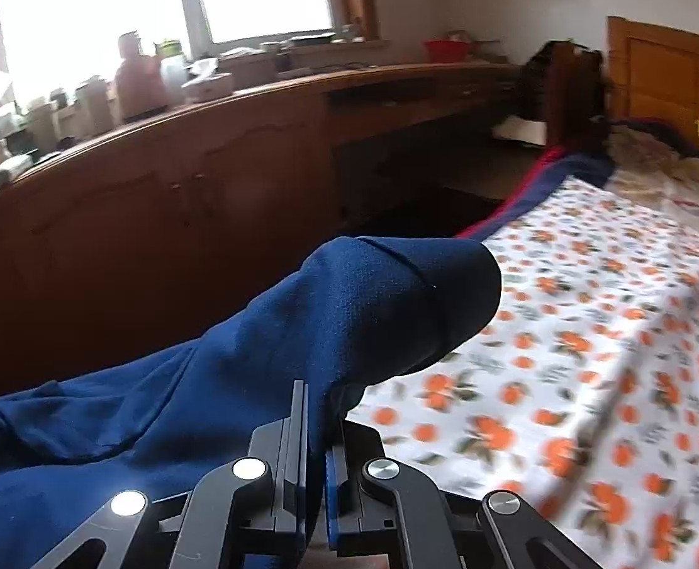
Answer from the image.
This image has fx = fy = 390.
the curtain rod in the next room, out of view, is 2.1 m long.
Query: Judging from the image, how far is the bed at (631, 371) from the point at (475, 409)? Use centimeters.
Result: About 18.1cm.
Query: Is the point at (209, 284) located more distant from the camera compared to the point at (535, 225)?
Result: Yes.
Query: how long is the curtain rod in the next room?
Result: 2.1 m long
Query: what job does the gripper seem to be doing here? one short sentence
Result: it seems to be handling a dark blue piece of fabric, maybe to fold it or lay it out.
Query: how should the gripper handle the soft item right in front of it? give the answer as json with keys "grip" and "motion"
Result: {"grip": "pinch a fold firmly between the jaws", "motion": "lift slowly and keep it from snagging"}
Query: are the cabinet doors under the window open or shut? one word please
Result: shut
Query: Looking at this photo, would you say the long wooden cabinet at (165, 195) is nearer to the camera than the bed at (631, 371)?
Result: No.
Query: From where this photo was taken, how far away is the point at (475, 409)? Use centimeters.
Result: About 33.5cm.
